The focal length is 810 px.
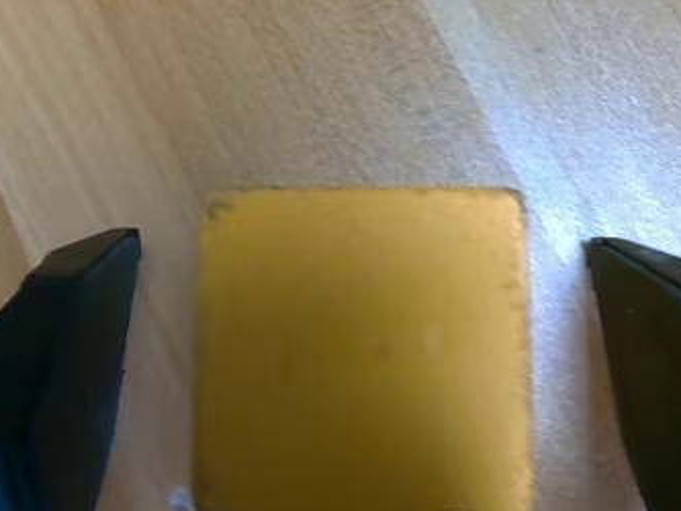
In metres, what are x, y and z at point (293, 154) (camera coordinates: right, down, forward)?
(-0.008, -0.017, 0.137)

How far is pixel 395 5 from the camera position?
138mm

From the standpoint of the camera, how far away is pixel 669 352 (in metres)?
0.10

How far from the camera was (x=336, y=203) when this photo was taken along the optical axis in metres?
0.10

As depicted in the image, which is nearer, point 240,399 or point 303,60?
point 240,399

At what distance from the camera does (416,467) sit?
9.1 cm

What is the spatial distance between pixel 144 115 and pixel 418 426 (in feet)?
0.26

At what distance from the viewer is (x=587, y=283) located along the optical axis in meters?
0.13

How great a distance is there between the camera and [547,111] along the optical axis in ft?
0.44

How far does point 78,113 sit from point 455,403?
0.291ft

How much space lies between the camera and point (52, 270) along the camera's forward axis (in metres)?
0.10

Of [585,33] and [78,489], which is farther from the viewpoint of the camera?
[585,33]

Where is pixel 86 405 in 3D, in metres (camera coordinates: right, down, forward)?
(-0.030, 0.018, 0.096)

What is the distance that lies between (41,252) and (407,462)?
3.15 inches

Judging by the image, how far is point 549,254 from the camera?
0.13 meters

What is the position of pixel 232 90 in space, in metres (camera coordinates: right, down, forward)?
(-0.019, -0.029, 0.139)

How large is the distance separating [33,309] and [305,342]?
3.2cm

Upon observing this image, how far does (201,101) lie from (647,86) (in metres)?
0.07

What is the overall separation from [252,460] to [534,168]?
6.8 cm

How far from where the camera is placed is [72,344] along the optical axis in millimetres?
92

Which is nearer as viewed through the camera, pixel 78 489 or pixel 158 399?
pixel 78 489
